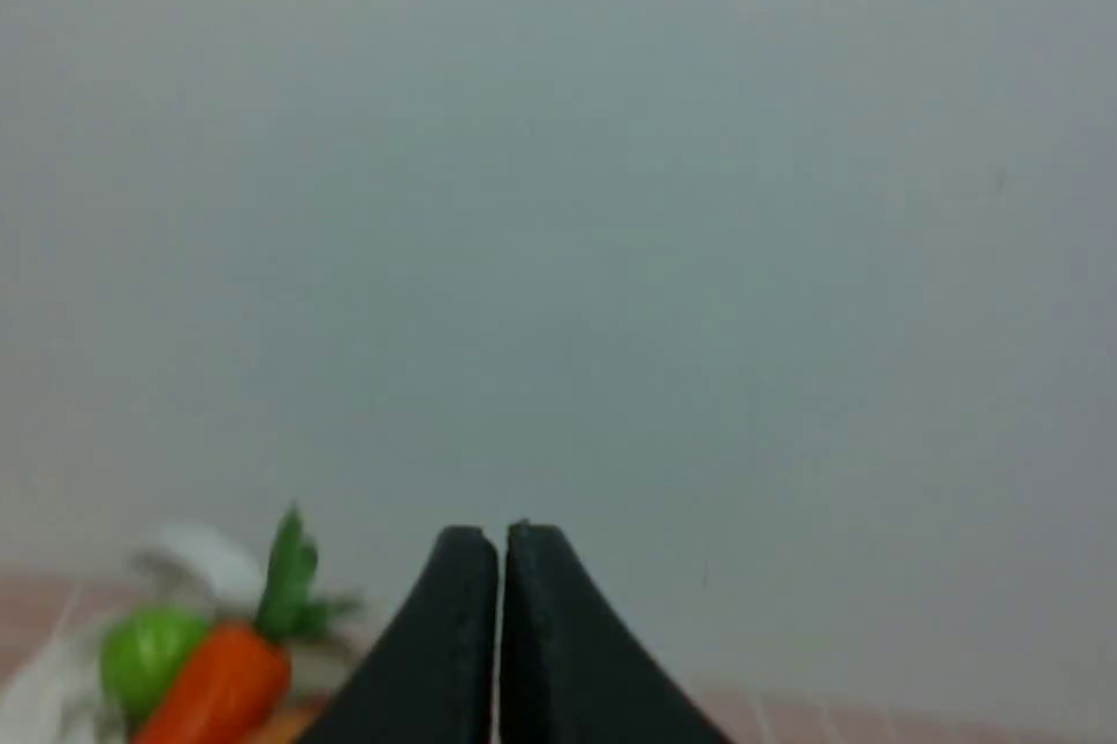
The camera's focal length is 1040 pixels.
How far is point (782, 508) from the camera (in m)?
0.620
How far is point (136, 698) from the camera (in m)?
0.413
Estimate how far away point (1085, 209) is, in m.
0.558
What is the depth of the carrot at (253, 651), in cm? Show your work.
Real size ≈ 3.6 cm
Edge pixels: (217, 627), (290, 677)
Apparent size = √((290 - 217)² + (677 - 627)²) = 88 px
Depth = focal length · real size / apparent size = 1040 · 3.6 / 88 = 42.5 cm
